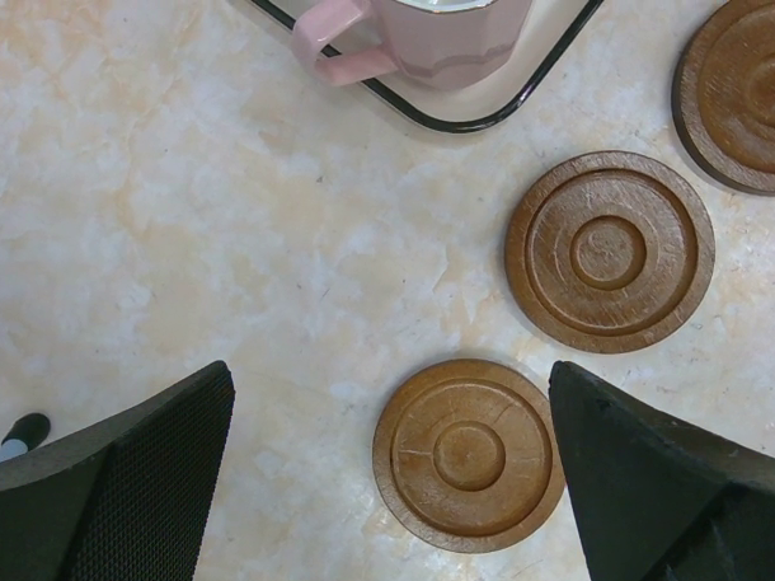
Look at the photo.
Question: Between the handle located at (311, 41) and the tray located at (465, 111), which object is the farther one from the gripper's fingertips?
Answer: tray

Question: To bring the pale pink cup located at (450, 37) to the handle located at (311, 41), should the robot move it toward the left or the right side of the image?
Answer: left

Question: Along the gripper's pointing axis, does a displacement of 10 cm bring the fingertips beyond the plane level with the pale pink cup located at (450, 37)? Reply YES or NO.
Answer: NO

